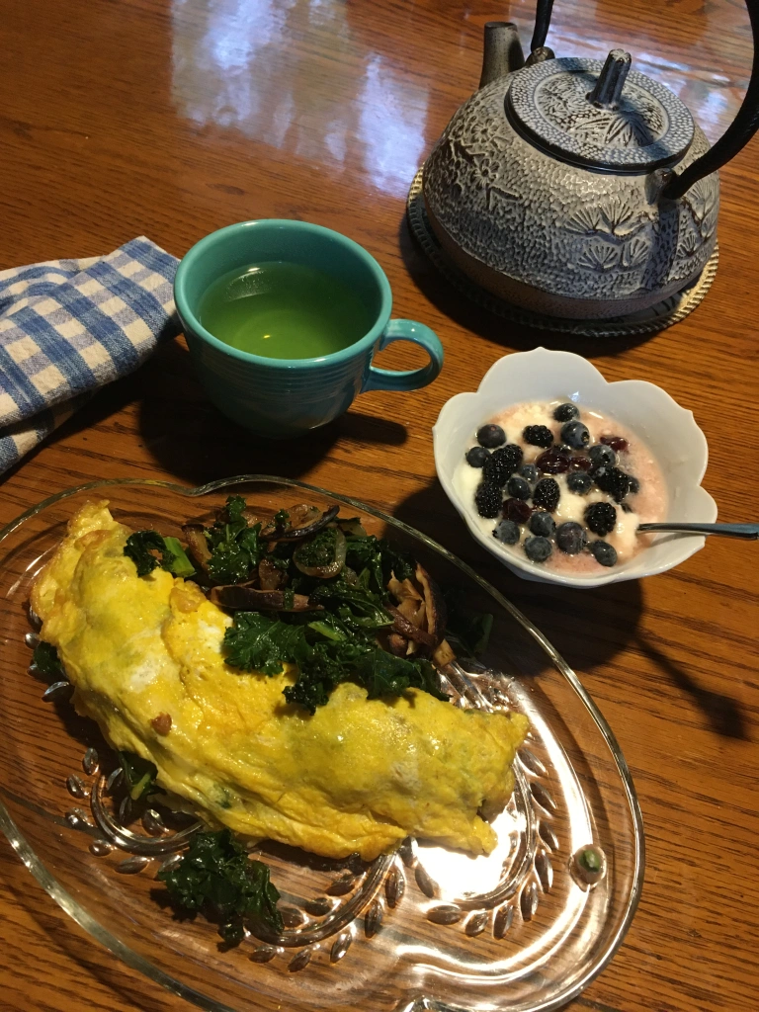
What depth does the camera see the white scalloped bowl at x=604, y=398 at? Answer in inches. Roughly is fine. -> 17 inches
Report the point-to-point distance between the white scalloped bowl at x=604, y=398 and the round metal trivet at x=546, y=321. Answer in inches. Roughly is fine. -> 3 inches
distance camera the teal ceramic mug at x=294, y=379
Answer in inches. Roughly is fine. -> 15 inches
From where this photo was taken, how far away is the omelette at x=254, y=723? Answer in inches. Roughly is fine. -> 14 inches
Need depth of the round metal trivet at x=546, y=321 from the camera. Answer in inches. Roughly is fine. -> 19 inches
